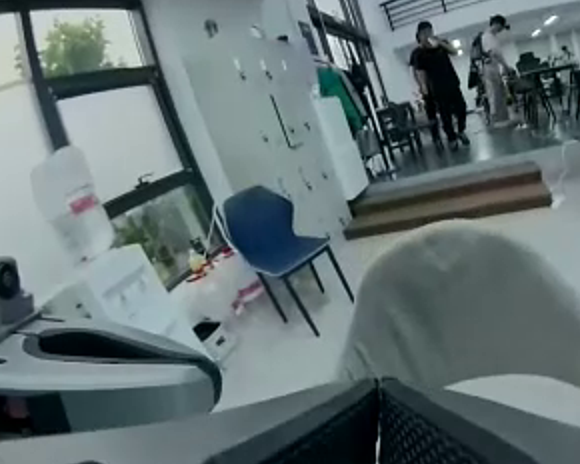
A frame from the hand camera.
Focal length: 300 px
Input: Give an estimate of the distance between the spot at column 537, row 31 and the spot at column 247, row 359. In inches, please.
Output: Best guess: 207.0 in.
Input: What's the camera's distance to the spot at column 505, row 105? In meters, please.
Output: That's 3.038 m.
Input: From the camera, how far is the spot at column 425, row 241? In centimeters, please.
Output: Approximately 39.9 cm.
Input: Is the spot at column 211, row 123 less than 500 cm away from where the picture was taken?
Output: yes
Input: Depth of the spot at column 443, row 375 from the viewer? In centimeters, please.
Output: Estimated at 42.1 cm.
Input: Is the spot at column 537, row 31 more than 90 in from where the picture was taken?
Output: yes
